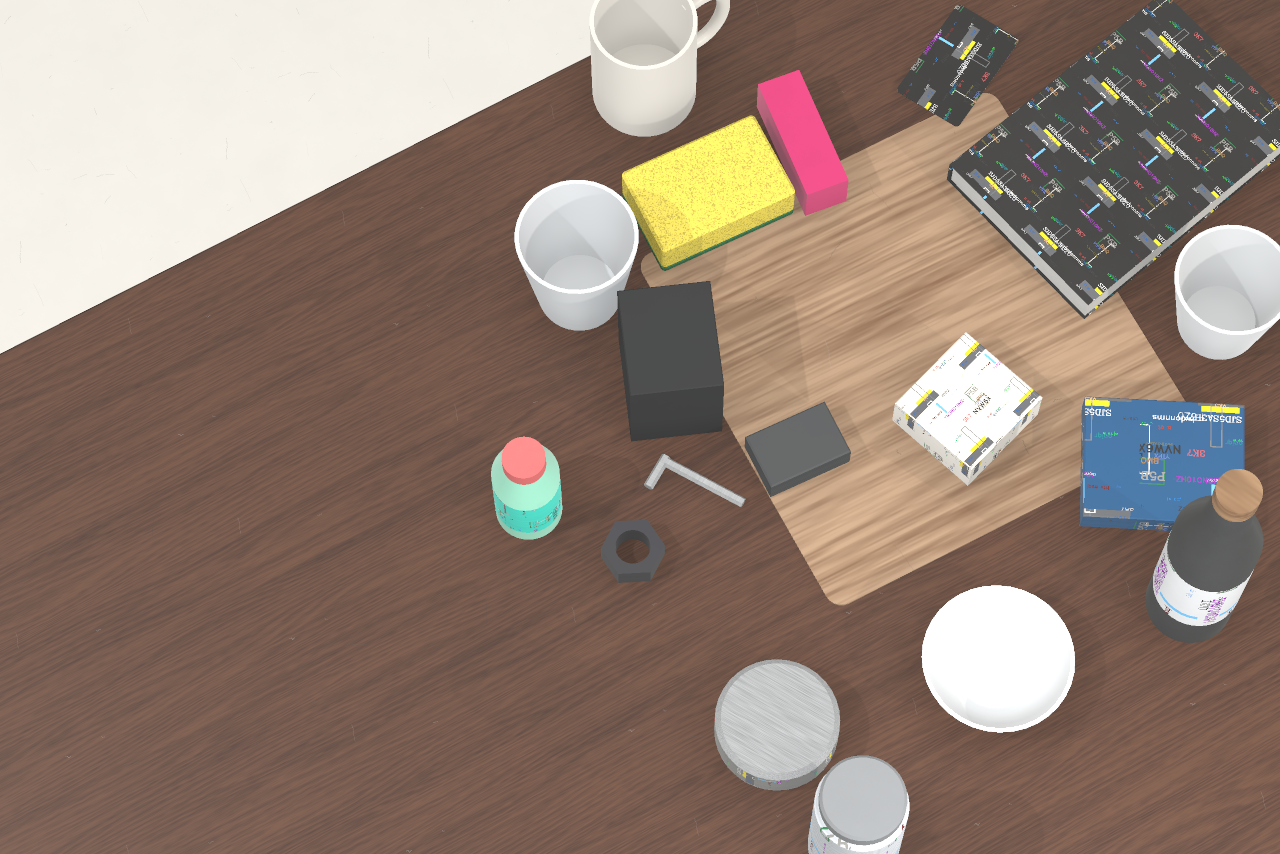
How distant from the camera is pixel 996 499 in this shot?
2484 millimetres

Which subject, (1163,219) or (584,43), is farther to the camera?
(584,43)

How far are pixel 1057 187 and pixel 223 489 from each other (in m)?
0.63

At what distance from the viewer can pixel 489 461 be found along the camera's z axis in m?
2.50

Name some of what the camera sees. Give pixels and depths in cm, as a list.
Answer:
- block [797,449]: 247.3 cm
- box [966,408]: 247.0 cm

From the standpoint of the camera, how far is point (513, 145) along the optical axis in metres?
2.58

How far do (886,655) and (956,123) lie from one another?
40.9cm

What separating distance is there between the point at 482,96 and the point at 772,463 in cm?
117.4

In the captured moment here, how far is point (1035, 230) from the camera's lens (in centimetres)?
252.6

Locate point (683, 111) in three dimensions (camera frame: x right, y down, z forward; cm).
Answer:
(3.2, -23.0, 257.5)

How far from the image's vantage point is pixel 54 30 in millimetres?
3588

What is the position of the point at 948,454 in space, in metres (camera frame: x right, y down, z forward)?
(0.215, 0.019, 2.468)

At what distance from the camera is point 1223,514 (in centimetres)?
224.8

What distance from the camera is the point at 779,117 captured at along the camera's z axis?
2.55 meters

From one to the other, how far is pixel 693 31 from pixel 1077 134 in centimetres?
29.2

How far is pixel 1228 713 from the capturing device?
243.0 cm

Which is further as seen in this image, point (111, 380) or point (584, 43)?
point (584, 43)

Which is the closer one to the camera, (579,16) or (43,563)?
(43,563)
